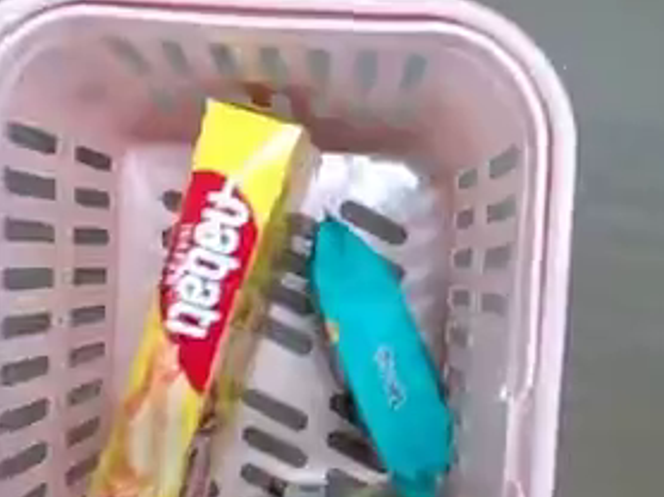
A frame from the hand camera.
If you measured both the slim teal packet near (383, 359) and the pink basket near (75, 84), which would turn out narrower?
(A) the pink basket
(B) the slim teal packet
B
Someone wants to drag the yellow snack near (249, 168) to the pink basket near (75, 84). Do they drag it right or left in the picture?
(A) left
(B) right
A
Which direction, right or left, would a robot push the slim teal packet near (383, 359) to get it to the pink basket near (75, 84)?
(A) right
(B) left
B
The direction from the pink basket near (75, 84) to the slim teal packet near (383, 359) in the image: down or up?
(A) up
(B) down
B
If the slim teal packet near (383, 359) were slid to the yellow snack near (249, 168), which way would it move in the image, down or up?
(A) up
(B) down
A
